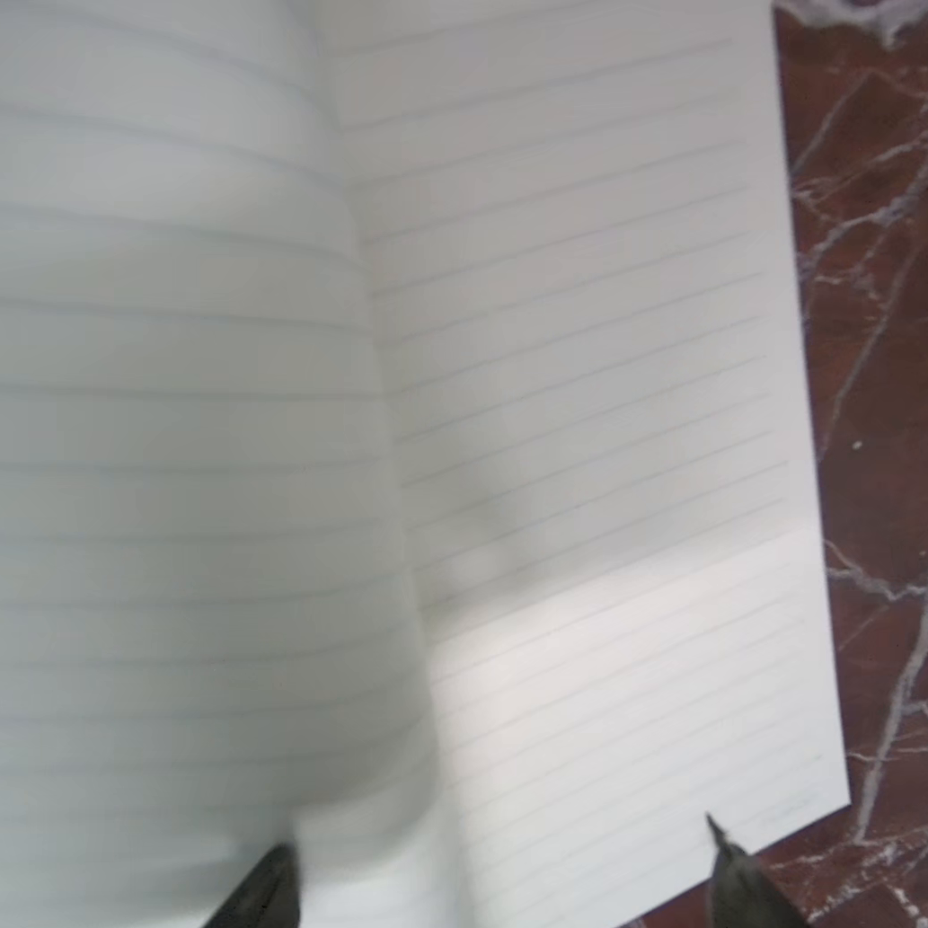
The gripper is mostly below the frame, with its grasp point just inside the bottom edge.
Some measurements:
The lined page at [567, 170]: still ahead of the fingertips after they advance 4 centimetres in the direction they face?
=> Yes
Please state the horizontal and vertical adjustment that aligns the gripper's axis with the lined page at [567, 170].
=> Right by 1.1 centimetres, up by 9.4 centimetres
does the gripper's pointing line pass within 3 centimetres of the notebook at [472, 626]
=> Yes
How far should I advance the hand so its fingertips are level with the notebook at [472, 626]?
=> Around 4.6 centimetres
